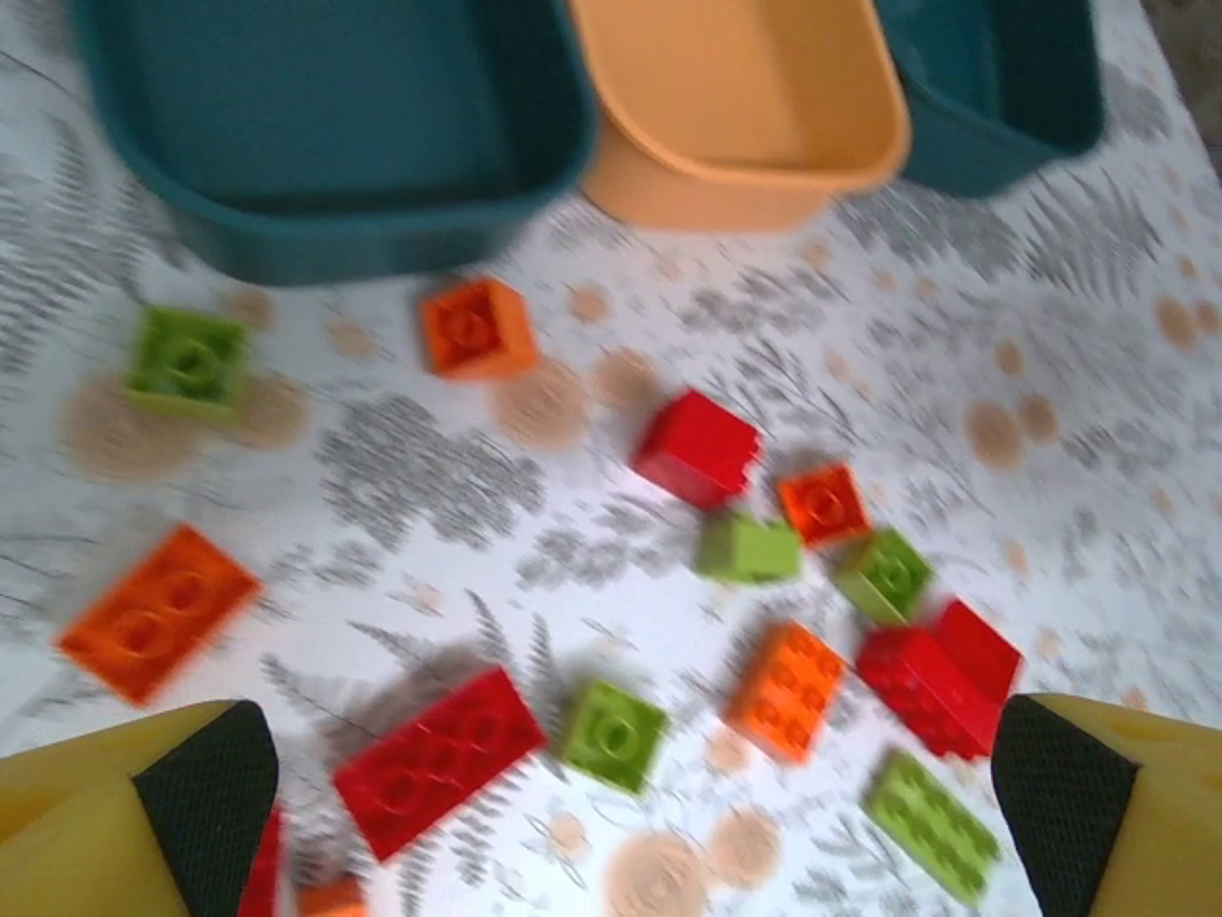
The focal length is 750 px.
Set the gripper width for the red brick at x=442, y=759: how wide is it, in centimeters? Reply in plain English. The width of the red brick at x=442, y=759 is 3.3 centimeters.
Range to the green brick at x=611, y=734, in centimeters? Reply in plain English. Along the camera's viewing axis, the green brick at x=611, y=734 is 26.7 centimeters out.
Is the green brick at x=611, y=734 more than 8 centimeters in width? No
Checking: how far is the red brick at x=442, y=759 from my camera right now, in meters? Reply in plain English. From the viewpoint of this photo, the red brick at x=442, y=759 is 0.243 meters away.
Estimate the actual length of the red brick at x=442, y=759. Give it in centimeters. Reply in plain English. The estimated length of the red brick at x=442, y=759 is 6.3 centimeters.
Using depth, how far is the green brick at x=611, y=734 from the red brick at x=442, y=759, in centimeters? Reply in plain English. The vector from the green brick at x=611, y=734 to the red brick at x=442, y=759 has a length of 6.1 centimeters.
